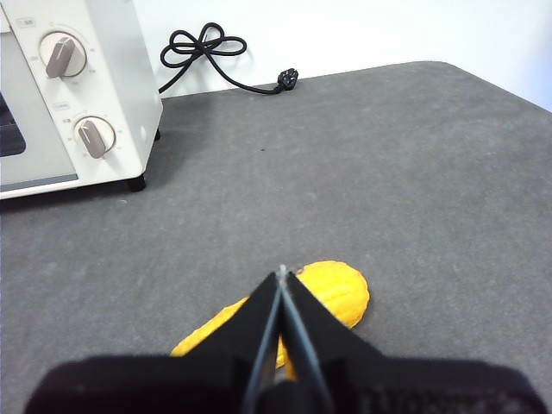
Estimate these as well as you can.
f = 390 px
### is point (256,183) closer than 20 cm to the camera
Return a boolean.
false

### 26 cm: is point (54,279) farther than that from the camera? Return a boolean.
true

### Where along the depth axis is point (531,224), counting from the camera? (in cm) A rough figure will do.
~33 cm

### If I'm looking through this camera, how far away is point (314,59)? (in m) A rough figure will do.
~0.75 m

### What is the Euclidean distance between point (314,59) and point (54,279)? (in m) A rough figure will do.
~0.60 m

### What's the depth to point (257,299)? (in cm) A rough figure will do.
~11 cm

